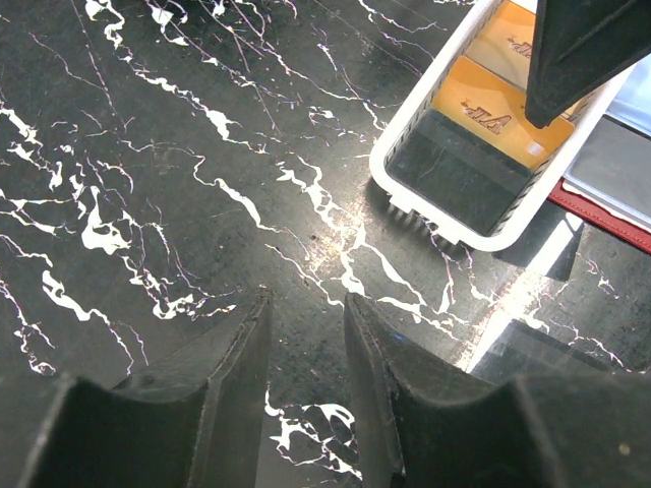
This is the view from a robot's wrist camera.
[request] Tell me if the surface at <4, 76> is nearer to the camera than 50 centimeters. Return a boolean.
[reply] true
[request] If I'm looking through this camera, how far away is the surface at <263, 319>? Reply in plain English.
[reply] In camera coordinates, the surface at <263, 319> has a depth of 12.4 centimeters.
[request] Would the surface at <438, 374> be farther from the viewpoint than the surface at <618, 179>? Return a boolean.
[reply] false
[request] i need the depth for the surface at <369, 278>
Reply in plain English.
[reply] From where the picture was taken, the surface at <369, 278> is about 31.4 centimeters away.
